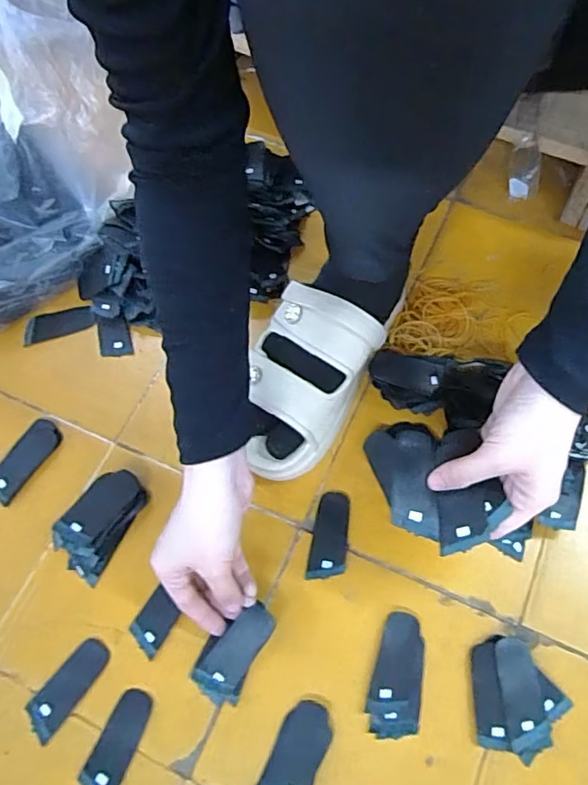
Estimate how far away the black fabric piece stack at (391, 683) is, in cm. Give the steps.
Endpoints: (401, 611), (388, 739)
True size ≈ 10.4 cm
Size in pixels = √((401 − 388)² + (739 − 611)²) = 129 px
Focal length ≈ 530 px
Distance = focal length × true size ÷ size in pixels = 530 × 10.4 ÷ 129 = 42.7 cm
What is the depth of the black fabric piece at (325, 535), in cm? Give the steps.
Endpoints: (337, 491), (323, 578)
True size ≈ 7.9 cm
Size in pixels = √((337 − 323)² + (578 − 491)²) = 88 px
Distance = focal length × true size ÷ size in pixels = 530 × 7.9 ÷ 88 = 47.6 cm
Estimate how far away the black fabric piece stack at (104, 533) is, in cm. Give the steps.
Endpoints: (128, 470), (67, 567)
True size ≈ 10.3 cm
Size in pixels = √((128 − 67)² + (567 − 470)²) = 115 px
Distance = focal length × true size ÷ size in pixels = 530 × 10.3 ÷ 115 = 47.5 cm
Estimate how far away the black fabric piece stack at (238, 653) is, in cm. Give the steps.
Endpoints: (260, 601), (209, 698)
True size ≈ 8.8 cm
Size in pixels = √((260 − 209)² + (698 − 601)²) = 110 px
Distance = focal length × true size ÷ size in pixels = 530 × 8.8 ÷ 110 = 42.4 cm
